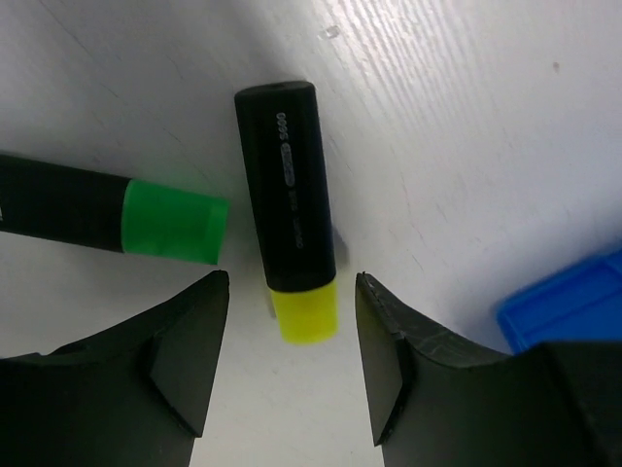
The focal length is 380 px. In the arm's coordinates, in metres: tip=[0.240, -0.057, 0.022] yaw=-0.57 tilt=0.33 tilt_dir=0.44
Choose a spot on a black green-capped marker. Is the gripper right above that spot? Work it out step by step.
Black green-capped marker: pixel (87, 206)
Spot straight below the gripper: (289, 280)
Gap right in the image: about -0.062 m
Gap up in the image: about 0.041 m
Image right, in the arm's axes = (cos(yaw), sin(yaw)) = (cos(-0.57), sin(-0.57)) = (0.842, -0.540)
Image up, in the arm's axes = (-sin(yaw), cos(yaw)) = (0.540, 0.842)
Move = gap right * image right + gap up * image up = -0.062 * (0.842, -0.540) + 0.041 * (0.540, 0.842) = (-0.030, 0.068) m
New position = tip + move = (0.240, -0.057) + (-0.030, 0.068) = (0.210, 0.011) m
Length of the move = sqrt((-0.030)^2 + 0.068^2) = 0.074 m
Lined up (within 0.02 m)? 0.074 >= 0.02, so no
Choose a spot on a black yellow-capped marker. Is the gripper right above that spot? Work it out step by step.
Black yellow-capped marker: pixel (292, 224)
Spot straight below the gripper: (289, 280)
Gap right in the image: about 0.001 m
Gap up in the image: about 0.029 m
Image right, in the arm's axes = (cos(yaw), sin(yaw)) = (cos(-0.57), sin(-0.57)) = (0.842, -0.540)
Image up, in the arm's axes = (-sin(yaw), cos(yaw)) = (0.540, 0.842)
Move = gap right * image right + gap up * image up = 0.001 * (0.842, -0.540) + 0.029 * (0.540, 0.842) = (0.017, 0.024) m
New position = tip + move = (0.240, -0.057) + (0.017, 0.024) = (0.257, -0.033) m
Length of the move = sqrt(0.017^2 + 0.024^2) = 0.029 m
Lined up (within 0.02 m)? 0.029 >= 0.02, so no
